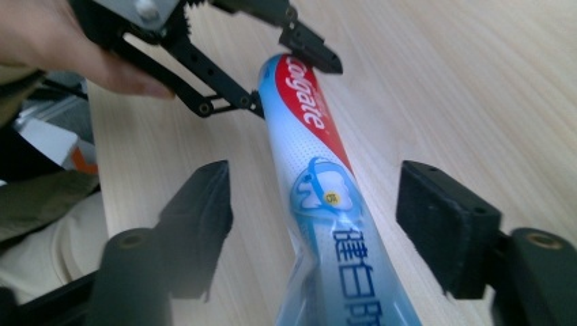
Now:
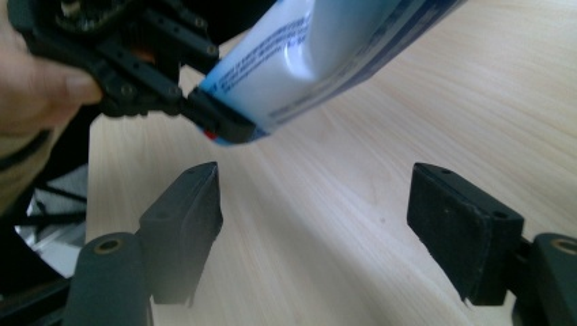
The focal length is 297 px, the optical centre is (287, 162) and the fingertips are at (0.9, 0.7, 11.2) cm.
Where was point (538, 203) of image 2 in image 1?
[546, 192]
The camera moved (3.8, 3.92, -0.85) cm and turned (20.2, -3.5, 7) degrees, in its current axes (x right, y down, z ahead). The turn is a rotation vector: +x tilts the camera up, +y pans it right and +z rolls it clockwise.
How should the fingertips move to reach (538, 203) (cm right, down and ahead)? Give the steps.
Match in image 1: (546, 192)
Lens distortion: small
Without the rotation = (546, 192) rotated by (-20.2, 3.5, -7) degrees = (614, 272)
Disparity in x = 614 - 538 = 76 px
Pixels from centre = 614 - 287 = 327 px
Depth = (focal length * move right - pixels from centre * move ahead) / disparity = (297 * 3.8 - 327 * (-0.85)) / 76 = (1128.6 - (-277.95)) / 76 = 1406.55 / 76 = 18.5 cm
Right of the camera ≈ 15.8 cm
Down from the camera ≈ 2.6 cm
From the fingertips = (right, down, depth) - fingertips = (15.8, 2.6, 18.5) - (0.9, 0.7, 11.2) = (14.9, 1.9, 7.3) cm
Would the fingertips close on that exact spot? no
